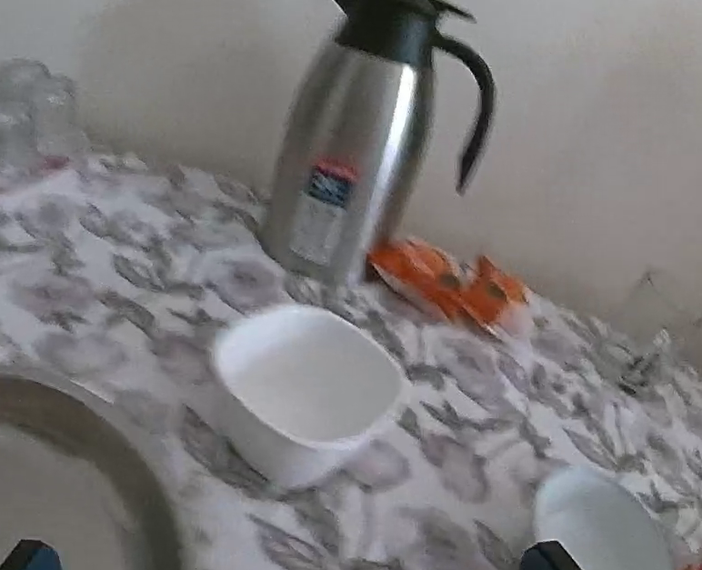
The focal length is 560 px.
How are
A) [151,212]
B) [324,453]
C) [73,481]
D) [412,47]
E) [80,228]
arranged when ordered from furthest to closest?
1. [151,212]
2. [80,228]
3. [412,47]
4. [324,453]
5. [73,481]

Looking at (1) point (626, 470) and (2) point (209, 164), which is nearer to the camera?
(1) point (626, 470)

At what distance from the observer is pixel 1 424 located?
0.247 metres

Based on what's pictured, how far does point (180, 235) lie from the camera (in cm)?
52.2

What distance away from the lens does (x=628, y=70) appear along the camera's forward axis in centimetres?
54.2

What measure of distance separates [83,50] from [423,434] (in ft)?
1.974

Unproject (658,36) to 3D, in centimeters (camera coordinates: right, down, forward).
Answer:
(34.8, -29.3, 51.7)

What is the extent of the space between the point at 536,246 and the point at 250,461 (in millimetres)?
468

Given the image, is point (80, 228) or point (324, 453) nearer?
point (324, 453)

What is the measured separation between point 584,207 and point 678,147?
0.146 metres

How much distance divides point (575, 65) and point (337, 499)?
51.2 centimetres

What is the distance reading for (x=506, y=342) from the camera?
0.526 meters

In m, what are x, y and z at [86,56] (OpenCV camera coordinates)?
(-0.318, -0.305, 0.611)

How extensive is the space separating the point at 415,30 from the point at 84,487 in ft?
1.342

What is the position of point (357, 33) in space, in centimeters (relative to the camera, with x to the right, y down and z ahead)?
(1.0, -21.2, 43.5)

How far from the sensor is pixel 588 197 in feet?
2.033

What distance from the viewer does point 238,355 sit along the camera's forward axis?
35.0 cm

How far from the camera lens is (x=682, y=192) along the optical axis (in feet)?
1.943

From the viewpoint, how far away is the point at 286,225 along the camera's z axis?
50.8 cm

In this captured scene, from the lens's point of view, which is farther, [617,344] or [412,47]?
[617,344]

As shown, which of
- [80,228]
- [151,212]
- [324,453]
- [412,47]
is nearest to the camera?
[324,453]

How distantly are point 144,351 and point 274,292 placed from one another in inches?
5.49

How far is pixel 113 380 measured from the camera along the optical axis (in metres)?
0.352
